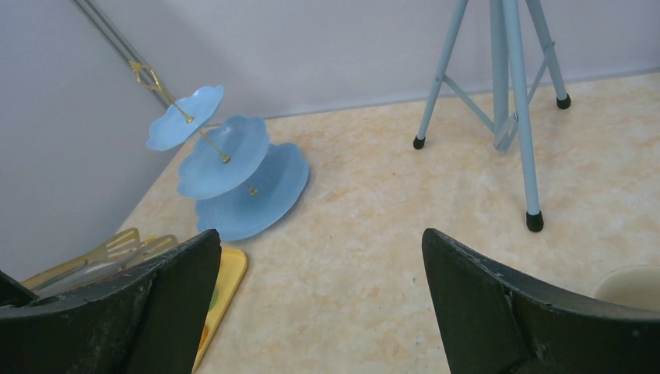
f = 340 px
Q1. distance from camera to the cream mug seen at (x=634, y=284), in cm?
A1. about 25.8 cm

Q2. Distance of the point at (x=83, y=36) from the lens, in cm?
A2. about 80.4 cm

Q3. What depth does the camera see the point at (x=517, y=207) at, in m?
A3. about 0.469 m

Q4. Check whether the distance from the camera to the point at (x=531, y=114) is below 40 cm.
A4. no

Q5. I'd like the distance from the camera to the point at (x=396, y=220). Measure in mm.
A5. about 532 mm

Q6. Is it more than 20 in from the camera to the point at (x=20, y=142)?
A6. yes

